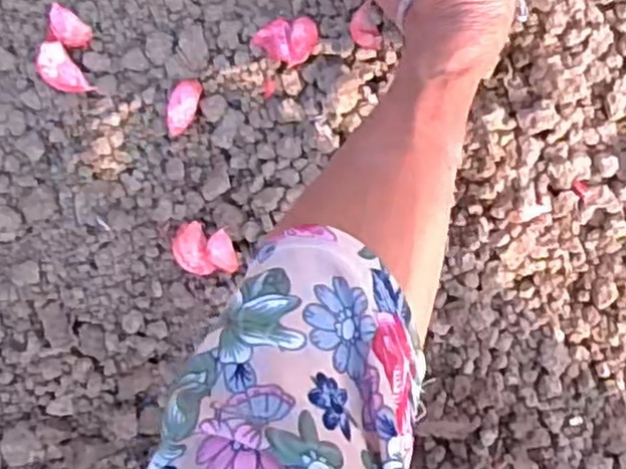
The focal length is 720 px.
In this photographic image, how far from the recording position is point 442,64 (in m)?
0.33

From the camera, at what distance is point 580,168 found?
1.398 feet

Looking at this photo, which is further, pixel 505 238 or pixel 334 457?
pixel 505 238

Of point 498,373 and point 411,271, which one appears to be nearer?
point 411,271

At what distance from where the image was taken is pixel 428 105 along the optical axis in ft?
1.04

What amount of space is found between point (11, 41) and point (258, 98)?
16.0 centimetres

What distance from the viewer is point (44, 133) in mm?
474

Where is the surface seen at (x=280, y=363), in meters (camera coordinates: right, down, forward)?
(-0.010, 0.038, 0.215)

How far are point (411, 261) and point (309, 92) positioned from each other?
8.23 inches

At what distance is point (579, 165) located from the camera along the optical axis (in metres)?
0.43

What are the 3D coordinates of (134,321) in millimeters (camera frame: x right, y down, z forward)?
(-117, 57, 474)

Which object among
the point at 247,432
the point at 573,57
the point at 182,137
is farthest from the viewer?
the point at 182,137

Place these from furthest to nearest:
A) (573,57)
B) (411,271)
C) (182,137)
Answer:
(182,137) > (573,57) > (411,271)

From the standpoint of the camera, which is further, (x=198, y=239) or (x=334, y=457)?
(x=198, y=239)

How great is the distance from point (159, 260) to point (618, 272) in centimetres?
29.0

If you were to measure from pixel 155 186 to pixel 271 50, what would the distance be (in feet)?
0.38

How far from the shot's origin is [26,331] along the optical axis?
481 mm

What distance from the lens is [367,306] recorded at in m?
0.23

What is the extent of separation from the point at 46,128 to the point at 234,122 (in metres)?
0.12

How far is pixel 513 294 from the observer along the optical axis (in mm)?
443

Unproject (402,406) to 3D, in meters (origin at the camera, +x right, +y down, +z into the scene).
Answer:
(0.030, 0.058, 0.243)

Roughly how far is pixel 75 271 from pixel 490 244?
0.27m

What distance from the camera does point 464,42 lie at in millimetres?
343
